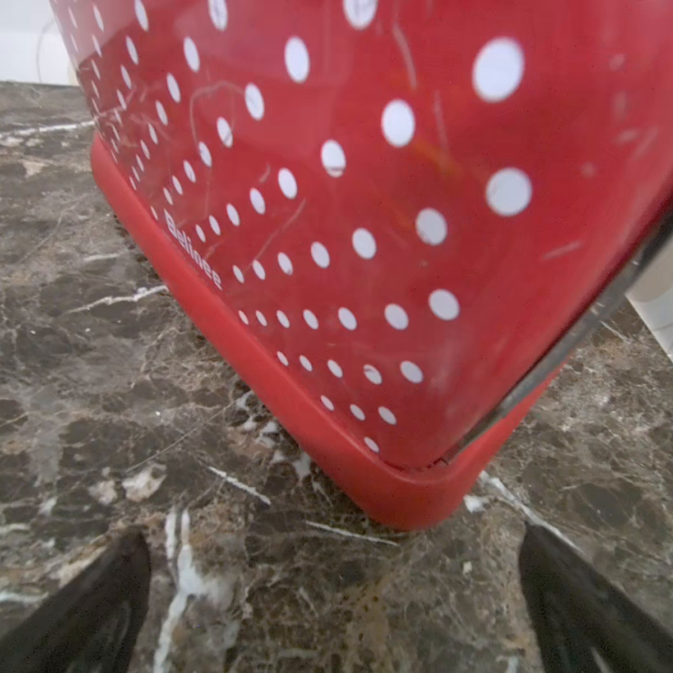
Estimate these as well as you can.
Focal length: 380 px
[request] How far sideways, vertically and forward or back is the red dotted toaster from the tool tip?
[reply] Right: 0.011 m, up: 0.080 m, forward: 0.009 m
